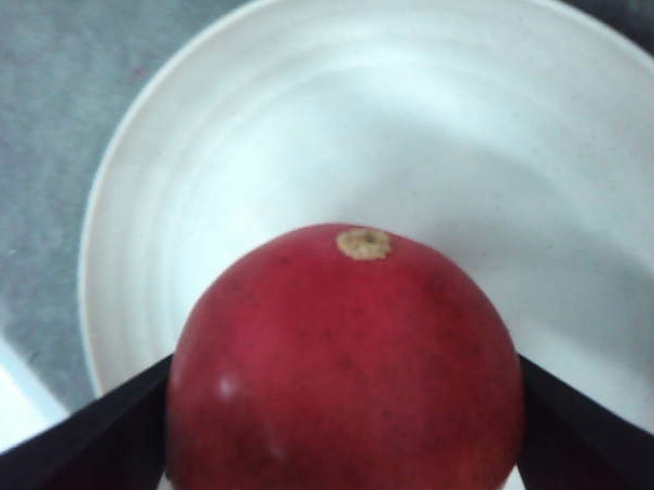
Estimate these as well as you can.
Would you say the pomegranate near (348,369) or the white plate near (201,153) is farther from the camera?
The white plate

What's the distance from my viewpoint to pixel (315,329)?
8.7 cm

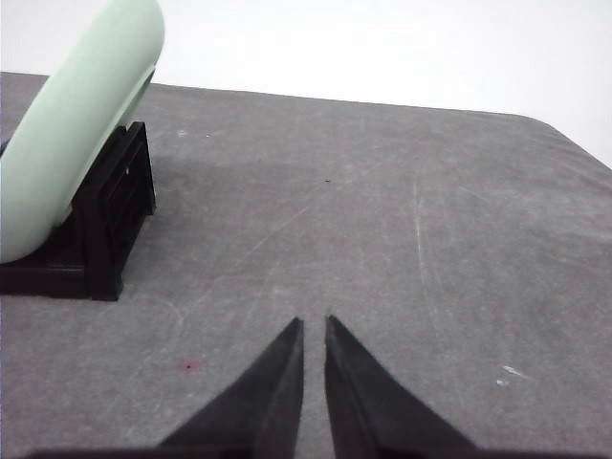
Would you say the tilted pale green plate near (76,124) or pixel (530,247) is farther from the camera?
Pixel (530,247)

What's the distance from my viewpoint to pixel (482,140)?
62.3 cm

